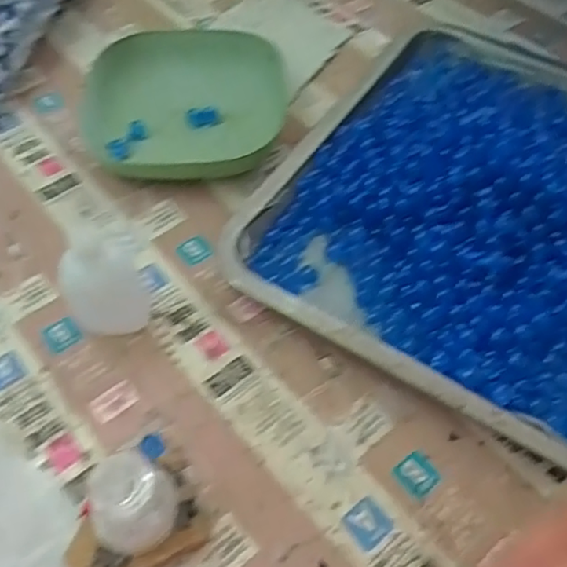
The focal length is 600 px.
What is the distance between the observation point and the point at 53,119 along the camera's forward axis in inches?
17.87

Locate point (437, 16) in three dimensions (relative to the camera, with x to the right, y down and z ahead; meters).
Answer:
(0.141, -0.246, 0.551)

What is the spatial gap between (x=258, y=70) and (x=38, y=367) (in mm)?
271

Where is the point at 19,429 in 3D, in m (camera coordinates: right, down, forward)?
(-0.139, 0.077, 0.316)

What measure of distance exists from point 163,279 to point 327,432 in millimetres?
139

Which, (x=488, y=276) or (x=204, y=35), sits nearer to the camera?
(x=488, y=276)

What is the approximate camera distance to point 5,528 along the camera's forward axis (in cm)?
28.6

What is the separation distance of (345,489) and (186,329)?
0.420 feet

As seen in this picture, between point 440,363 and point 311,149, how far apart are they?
6.83 inches

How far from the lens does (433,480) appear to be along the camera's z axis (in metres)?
0.307

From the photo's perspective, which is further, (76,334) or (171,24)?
(171,24)

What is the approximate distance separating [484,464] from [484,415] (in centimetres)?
2.8

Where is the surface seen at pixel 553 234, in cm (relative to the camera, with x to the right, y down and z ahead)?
(16.7, -3.0, 37.2)

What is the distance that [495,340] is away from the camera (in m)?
0.335

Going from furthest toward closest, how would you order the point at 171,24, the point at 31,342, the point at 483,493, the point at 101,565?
1. the point at 171,24
2. the point at 31,342
3. the point at 483,493
4. the point at 101,565

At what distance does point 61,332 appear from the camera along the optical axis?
35.2cm

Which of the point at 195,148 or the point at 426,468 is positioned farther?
the point at 195,148

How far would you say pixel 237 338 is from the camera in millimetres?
353

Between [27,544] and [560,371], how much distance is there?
29.0 cm

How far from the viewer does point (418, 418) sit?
32.6 cm

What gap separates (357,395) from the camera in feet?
1.092

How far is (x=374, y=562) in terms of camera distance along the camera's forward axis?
28.4 cm

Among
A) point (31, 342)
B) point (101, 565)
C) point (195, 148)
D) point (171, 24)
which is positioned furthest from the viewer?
point (171, 24)
